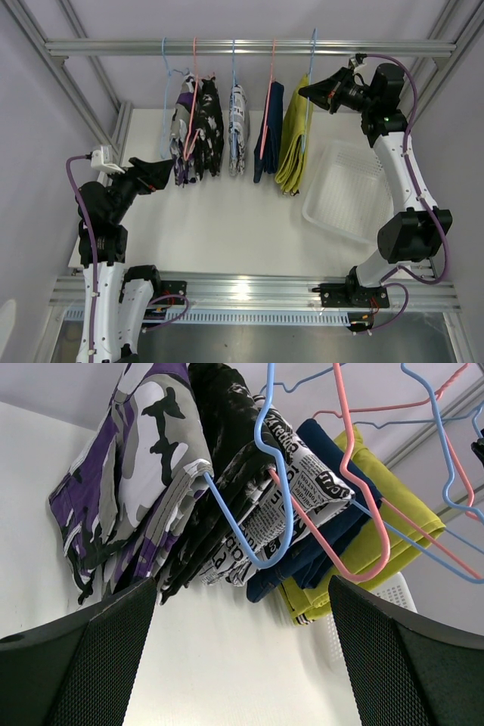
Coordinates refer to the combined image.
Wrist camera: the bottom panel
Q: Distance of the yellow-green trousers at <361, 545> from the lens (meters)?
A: Close to 0.499m.
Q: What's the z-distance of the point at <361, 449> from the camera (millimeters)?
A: Somewhere near 537mm.
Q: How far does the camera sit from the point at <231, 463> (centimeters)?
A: 28.3cm from the camera.
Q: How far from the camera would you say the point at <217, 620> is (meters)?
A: Its depth is about 0.509m.
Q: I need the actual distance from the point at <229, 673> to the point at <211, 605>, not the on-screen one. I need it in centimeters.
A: Around 11.8cm, point to point.
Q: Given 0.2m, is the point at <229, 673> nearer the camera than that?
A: Nope.
